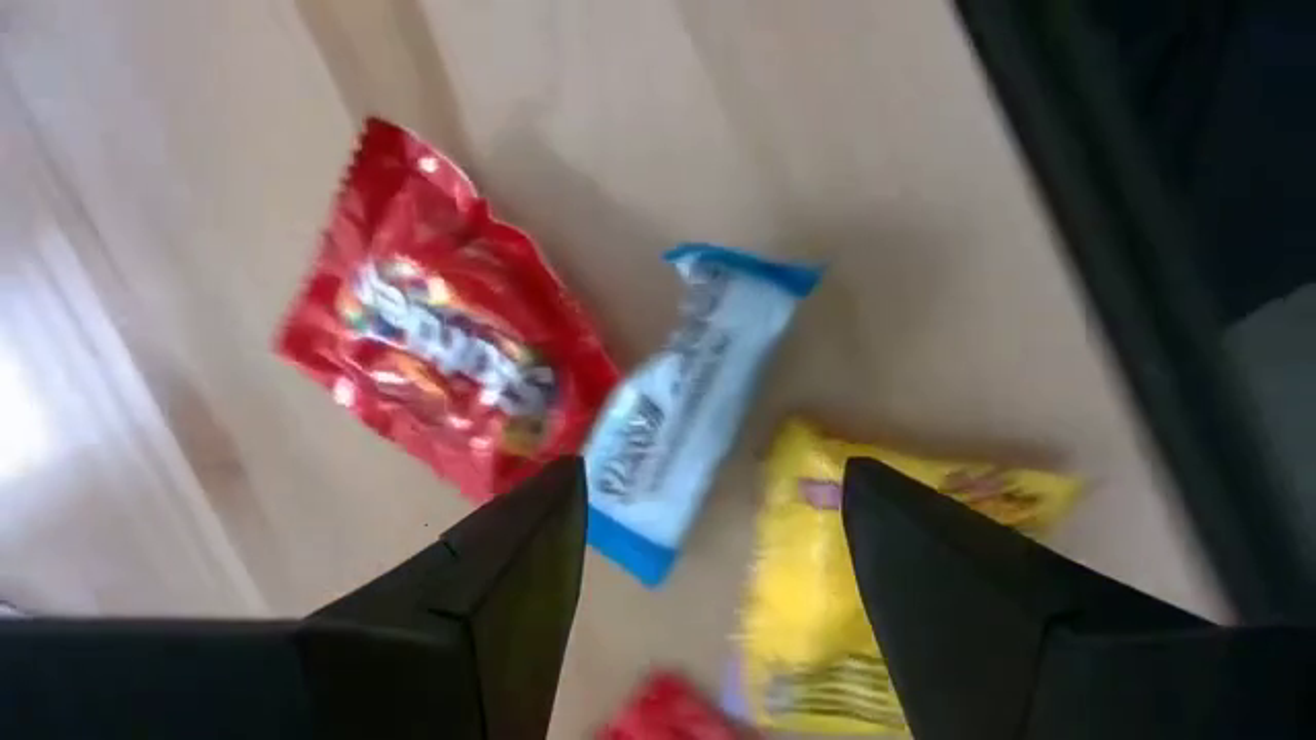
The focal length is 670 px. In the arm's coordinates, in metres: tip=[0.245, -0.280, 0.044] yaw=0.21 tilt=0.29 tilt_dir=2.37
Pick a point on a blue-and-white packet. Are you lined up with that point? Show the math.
Blue-and-white packet: pixel (689, 401)
Where the gripper would land: (735, 449)
Offset right in the image ≈ -0.009 m
Offset up in the image ≈ 0.010 m
Image right, in the arm's axes = (cos(yaw), sin(yaw)) = (cos(0.21), sin(0.21)) = (0.978, 0.208)
Image up, in the arm's axes = (-sin(yaw), cos(yaw)) = (-0.208, 0.978)
Move = offset right × image right + offset up × image up = -0.009 × (0.978, 0.208) + 0.010 × (-0.208, 0.978) = (-0.011, 0.008) m
Goal = tip + move = (0.245, -0.280) + (-0.011, 0.008) = (0.234, -0.272) m
Distance to move = √((-0.011)² + 0.008²) = 0.014 m
Lined up (within 0.02 m)? 0.014 < 0.02, so yes
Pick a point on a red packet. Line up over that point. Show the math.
Red packet: pixel (443, 371)
Where the gripper would land: (735, 449)
Offset right in the image ≈ -0.072 m
Offset up in the image ≈ 0.014 m
Image right, in the arm's axes = (cos(yaw), sin(yaw)) = (cos(0.21), sin(0.21)) = (0.978, 0.208)
Image up, in the arm's axes = (-sin(yaw), cos(yaw)) = (-0.208, 0.978)
Move = offset right × image right + offset up × image up = -0.072 × (0.978, 0.208) + 0.014 × (-0.208, 0.978) = (-0.073, -0.001) m
Goal = tip + move = (0.245, -0.280) + (-0.073, -0.001) = (0.172, -0.281) m
Distance to move = √((-0.073)² + (-0.001)²) = 0.073 m
Lined up to begin with (within 0.02 m)? 0.073 ≥ 0.02, so no
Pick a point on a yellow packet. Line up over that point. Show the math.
Yellow packet: pixel (805, 582)
Where the gripper would land: (735, 449)
Offset right in the image ≈ 0.015 m
Offset up in the image ≈ -0.033 m
Image right, in the arm's axes = (cos(yaw), sin(yaw)) = (cos(0.21), sin(0.21)) = (0.978, 0.208)
Image up, in the arm's axes = (-sin(yaw), cos(yaw)) = (-0.208, 0.978)
Move = offset right × image right + offset up × image up = 0.015 × (0.978, 0.208) + (-0.033) × (-0.208, 0.978) = (0.022, -0.029) m
Goal = tip + move = (0.245, -0.280) + (0.022, -0.029) = (0.267, -0.309) m
Distance to move = √(0.022² + (-0.029)²) = 0.036 m
Lined up to begin with (within 0.02 m)? 0.036 ≥ 0.02, so no
